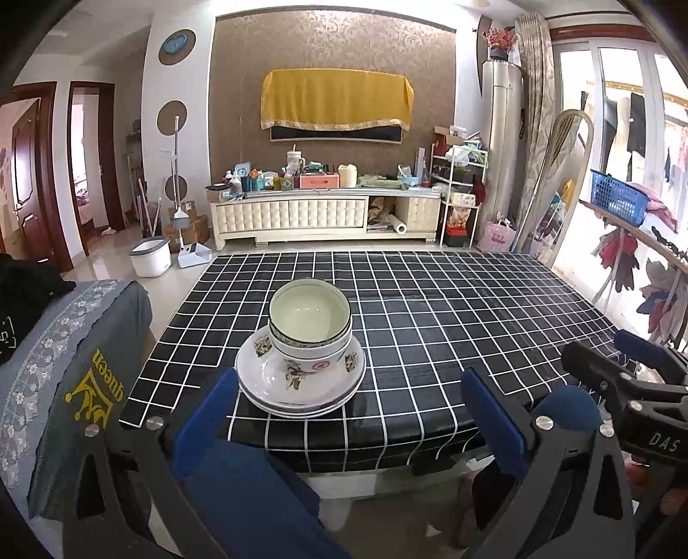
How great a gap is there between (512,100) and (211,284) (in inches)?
95.28

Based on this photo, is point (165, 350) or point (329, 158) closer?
point (165, 350)

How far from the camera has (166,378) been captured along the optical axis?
340 millimetres

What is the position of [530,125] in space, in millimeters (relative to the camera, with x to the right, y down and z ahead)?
(1547, -1379, 1512)

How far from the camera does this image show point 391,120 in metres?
1.765

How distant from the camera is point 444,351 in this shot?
0.437 m

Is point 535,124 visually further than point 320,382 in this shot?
Yes

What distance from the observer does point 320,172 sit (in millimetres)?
1705

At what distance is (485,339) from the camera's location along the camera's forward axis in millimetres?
460

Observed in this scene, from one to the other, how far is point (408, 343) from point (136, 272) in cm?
188.0

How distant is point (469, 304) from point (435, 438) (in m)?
0.352

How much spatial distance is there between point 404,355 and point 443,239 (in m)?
1.799

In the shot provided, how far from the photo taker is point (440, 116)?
182.7 cm

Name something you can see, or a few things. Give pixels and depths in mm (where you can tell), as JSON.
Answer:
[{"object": "TV cabinet", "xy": [322, 213], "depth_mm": 1823}, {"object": "blue basket", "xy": [618, 198]}, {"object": "black checked table", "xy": [430, 326], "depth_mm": 495}]

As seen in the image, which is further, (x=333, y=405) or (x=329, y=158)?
(x=329, y=158)

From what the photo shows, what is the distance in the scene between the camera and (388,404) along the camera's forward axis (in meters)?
0.340

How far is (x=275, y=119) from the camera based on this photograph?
1.642m

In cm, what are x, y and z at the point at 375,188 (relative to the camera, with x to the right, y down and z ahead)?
(19.7, -73.0, 182.1)
